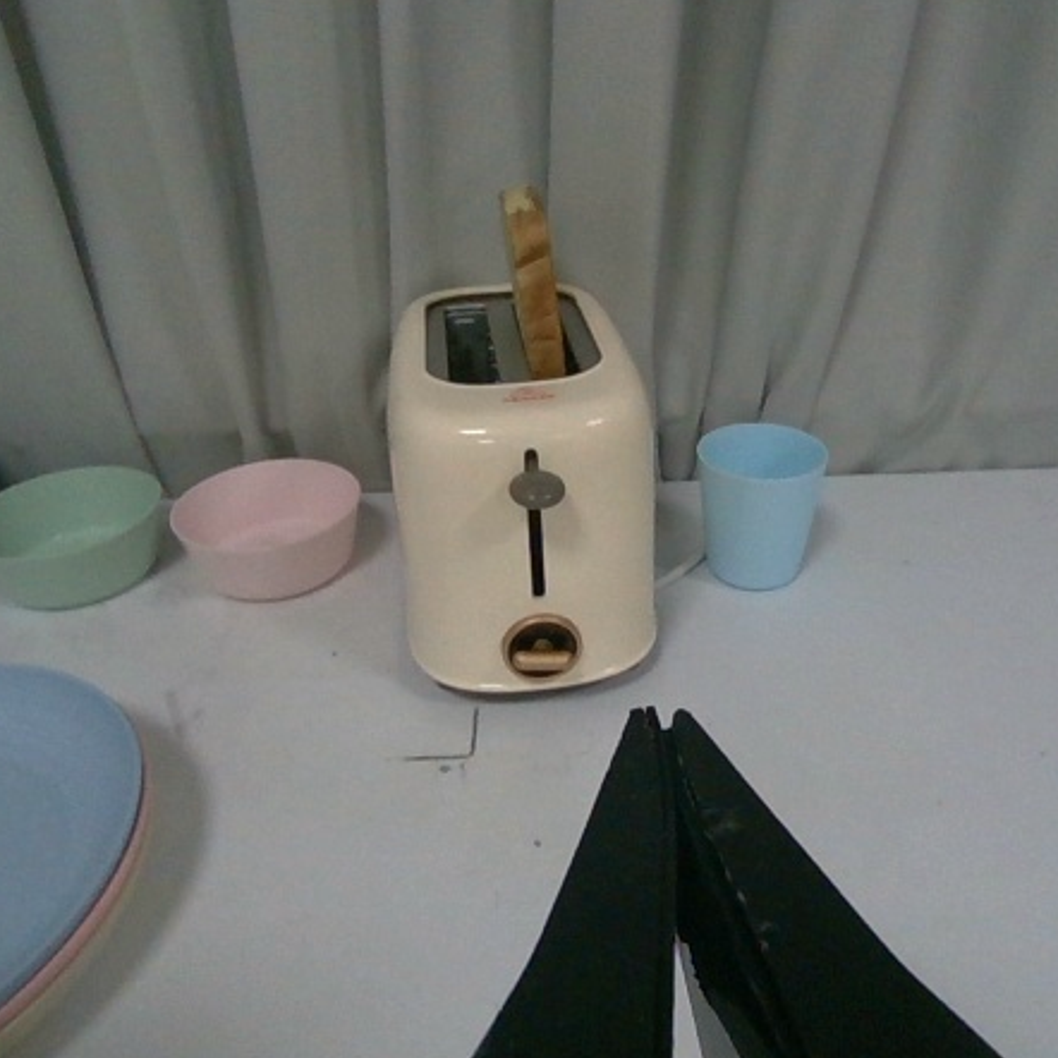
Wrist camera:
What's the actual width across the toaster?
Around 4.9 inches
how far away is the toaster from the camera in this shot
Around 16.3 inches
